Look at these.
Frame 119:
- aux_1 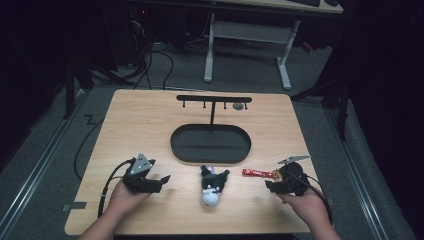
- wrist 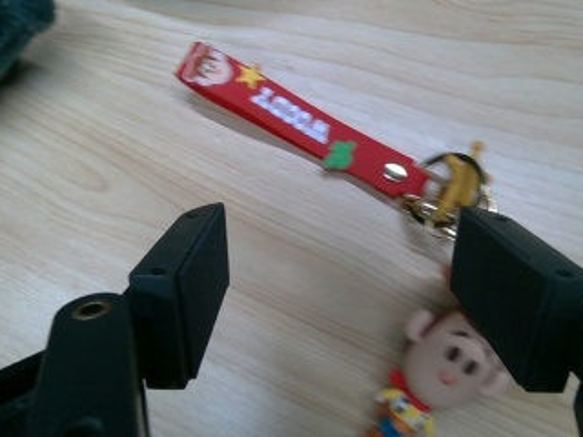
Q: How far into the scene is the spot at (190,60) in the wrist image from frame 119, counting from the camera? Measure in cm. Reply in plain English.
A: The range from the camera to the spot at (190,60) in the wrist image from frame 119 is 15.7 cm.
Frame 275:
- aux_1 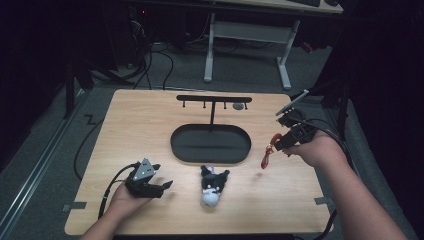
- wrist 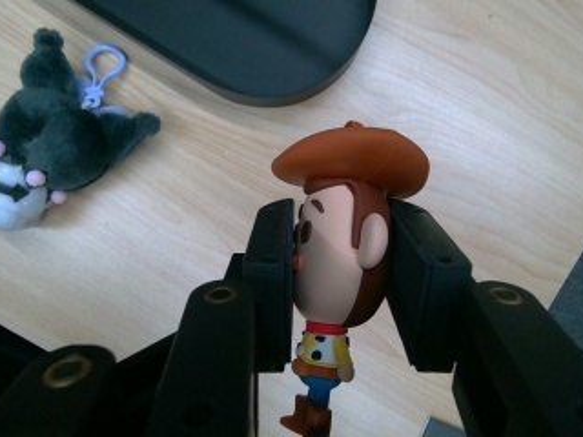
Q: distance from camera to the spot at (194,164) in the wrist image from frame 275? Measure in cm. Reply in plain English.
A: From the lens, the spot at (194,164) in the wrist image from frame 275 is about 29.5 cm away.
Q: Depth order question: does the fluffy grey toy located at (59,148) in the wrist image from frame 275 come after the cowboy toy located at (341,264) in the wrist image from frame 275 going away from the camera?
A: yes
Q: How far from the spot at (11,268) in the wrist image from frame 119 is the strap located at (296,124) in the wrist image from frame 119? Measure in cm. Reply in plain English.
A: distance from the strap located at (296,124) in the wrist image from frame 119 to the spot at (11,268) in the wrist image from frame 119 is roughly 12.6 cm
